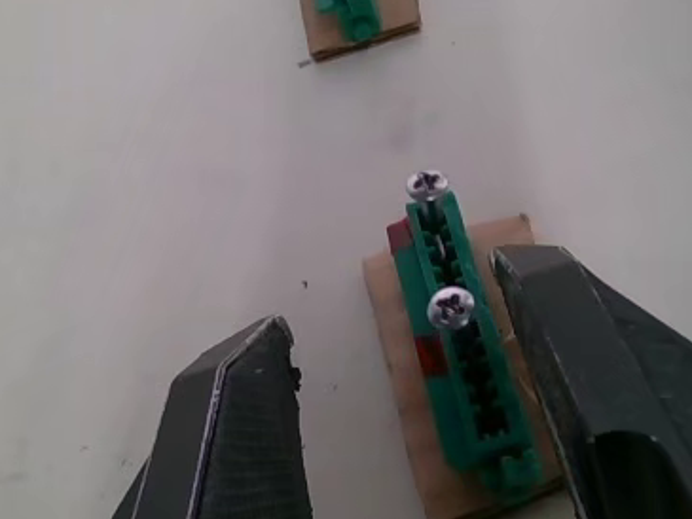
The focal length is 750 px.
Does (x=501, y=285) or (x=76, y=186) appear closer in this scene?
(x=501, y=285)

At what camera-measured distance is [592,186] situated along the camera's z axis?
0.124 meters

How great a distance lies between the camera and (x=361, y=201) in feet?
0.424

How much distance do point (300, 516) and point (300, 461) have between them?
1.8 cm

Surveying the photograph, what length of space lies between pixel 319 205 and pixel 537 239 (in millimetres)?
37

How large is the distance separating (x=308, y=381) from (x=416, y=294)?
0.071 feet

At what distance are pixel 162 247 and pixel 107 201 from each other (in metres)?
0.016

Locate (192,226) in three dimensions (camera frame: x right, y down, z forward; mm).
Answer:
(-27, -6, 131)

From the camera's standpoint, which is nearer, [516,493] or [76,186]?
[516,493]

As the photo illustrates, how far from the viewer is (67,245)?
13.3 centimetres

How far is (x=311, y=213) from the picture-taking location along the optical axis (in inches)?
5.09

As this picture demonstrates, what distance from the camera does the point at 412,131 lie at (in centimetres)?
13.5

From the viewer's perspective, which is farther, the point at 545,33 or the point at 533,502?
the point at 545,33

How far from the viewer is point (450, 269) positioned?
0.333ft

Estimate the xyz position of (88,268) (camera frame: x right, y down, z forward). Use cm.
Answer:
(-4.5, 0.2, 12.9)

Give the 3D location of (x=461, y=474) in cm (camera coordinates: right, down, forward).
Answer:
(1.6, 2.9, 10.1)

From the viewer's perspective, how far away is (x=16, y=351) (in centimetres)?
12.9

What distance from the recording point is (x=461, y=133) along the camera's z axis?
134 millimetres

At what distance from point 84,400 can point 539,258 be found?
74mm

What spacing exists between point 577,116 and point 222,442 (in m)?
0.092

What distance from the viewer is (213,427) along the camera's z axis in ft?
0.238
